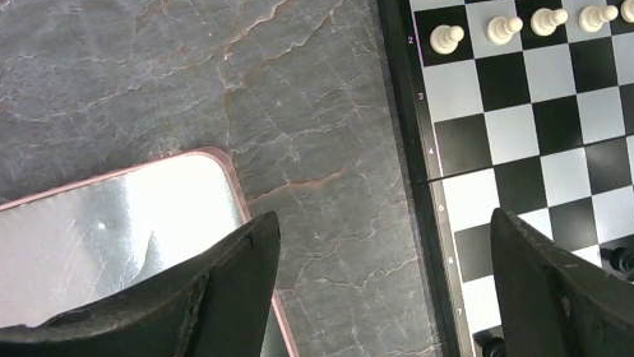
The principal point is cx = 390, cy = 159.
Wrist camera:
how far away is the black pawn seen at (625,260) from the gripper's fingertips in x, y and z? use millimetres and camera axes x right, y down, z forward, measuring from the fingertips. (151, 45, 165)
